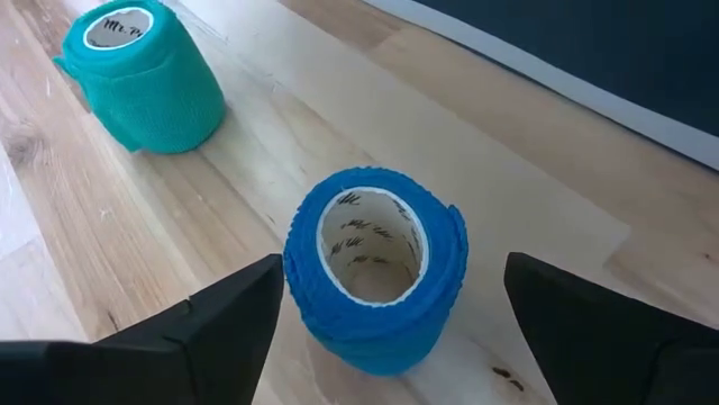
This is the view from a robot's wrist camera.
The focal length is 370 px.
If tape were laid horizontally from the left edge of the picture, which would it reach using less tape, the blue tape roll near (376, 268) or the teal tape roll near (140, 77)? Answer in JSON. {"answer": "the teal tape roll"}
If I push the teal tape roll near (140, 77) from its left side, will it move toward the centre or away from the centre of the photo? Answer in JSON. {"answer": "toward the centre"}
